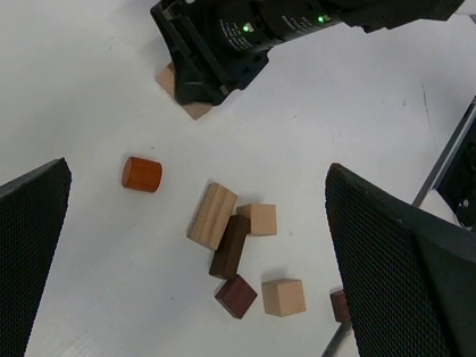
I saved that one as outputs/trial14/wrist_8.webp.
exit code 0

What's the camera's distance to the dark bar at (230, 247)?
42.2 centimetres.
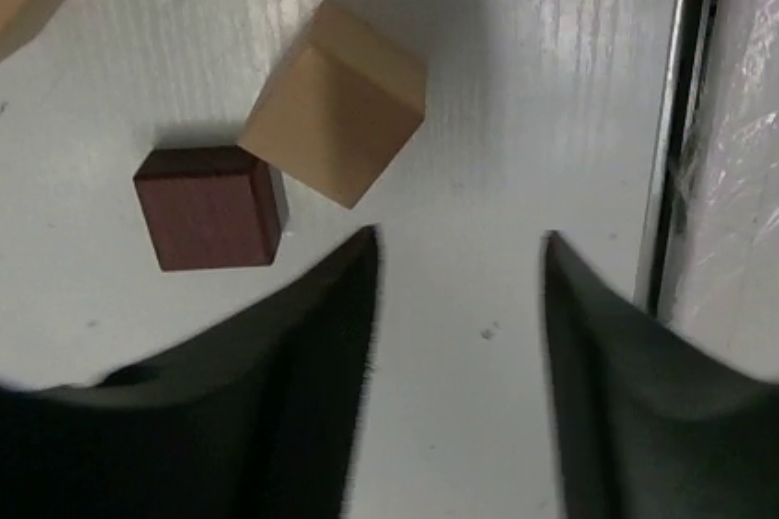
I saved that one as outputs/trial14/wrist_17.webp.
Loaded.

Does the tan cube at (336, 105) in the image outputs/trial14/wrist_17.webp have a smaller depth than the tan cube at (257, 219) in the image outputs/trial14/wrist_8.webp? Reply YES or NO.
YES.
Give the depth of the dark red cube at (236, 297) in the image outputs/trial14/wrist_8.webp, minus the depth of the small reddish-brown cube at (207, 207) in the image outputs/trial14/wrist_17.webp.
24.3 centimetres.
